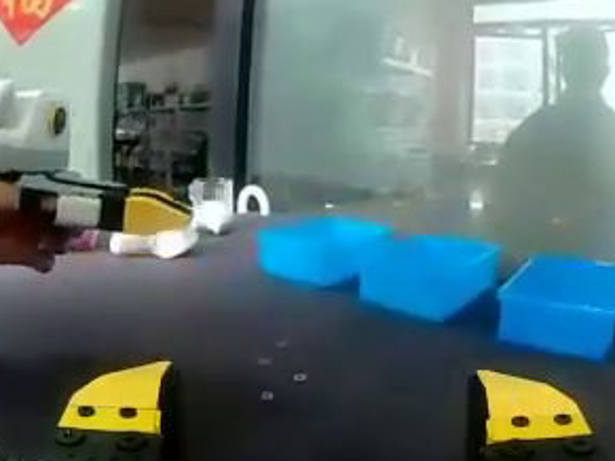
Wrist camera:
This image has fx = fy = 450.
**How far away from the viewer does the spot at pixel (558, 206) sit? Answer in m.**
~0.617 meters

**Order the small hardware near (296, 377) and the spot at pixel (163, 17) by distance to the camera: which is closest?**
the small hardware near (296, 377)

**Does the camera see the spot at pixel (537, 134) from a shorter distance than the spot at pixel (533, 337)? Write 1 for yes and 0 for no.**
0

